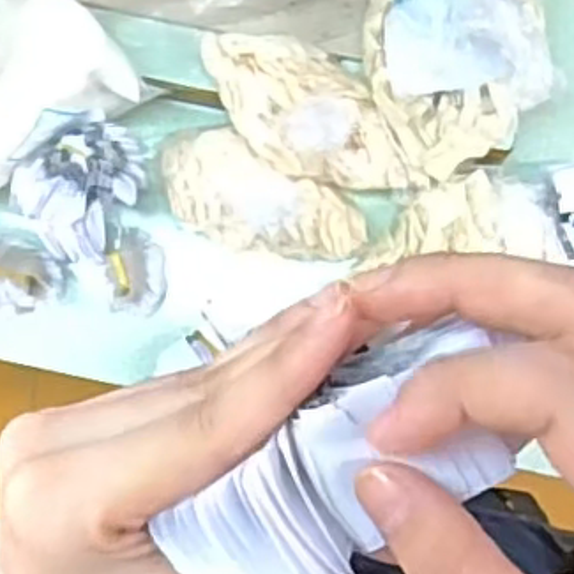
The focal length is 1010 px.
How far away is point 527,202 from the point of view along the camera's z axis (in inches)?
25.62

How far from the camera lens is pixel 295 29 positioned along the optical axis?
66.5 centimetres

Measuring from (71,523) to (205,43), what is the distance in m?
0.449

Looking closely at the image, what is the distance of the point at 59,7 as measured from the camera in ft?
1.918

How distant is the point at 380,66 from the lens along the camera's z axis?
62.2 centimetres

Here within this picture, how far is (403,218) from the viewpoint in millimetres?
663

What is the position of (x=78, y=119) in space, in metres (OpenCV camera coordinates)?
(-0.133, -0.107, 0.633)

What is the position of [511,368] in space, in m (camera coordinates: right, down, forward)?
(0.044, 0.015, 0.200)

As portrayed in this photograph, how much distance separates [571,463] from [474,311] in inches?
1.43

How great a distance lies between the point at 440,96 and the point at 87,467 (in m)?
0.451

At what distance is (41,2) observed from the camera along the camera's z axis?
1.879 feet

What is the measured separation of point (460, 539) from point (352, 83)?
1.528ft

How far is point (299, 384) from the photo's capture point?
220 millimetres

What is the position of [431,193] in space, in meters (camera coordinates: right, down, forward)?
(0.095, -0.062, 0.662)

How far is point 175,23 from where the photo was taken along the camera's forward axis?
649 millimetres

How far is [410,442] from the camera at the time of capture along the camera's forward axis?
0.686ft
